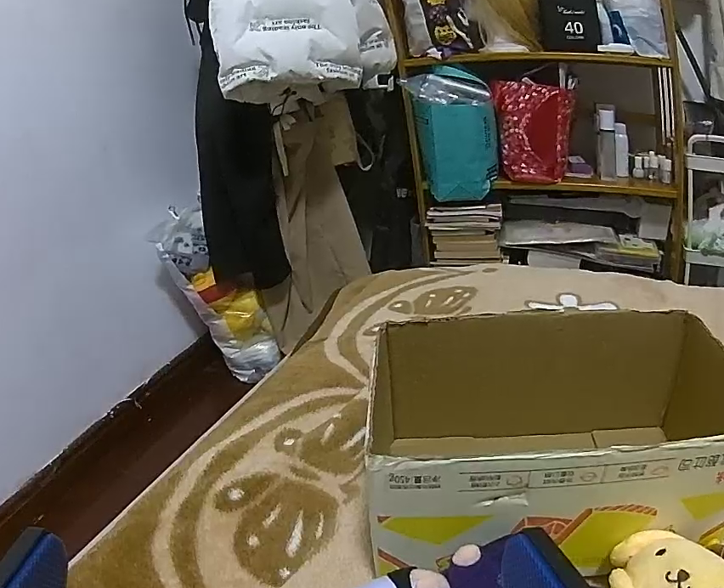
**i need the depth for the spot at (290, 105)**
1.150 meters.

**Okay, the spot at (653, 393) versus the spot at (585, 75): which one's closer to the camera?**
The spot at (653, 393).

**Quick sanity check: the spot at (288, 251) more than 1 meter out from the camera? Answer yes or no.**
Yes.

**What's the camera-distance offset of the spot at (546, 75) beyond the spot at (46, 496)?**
0.219 meters.

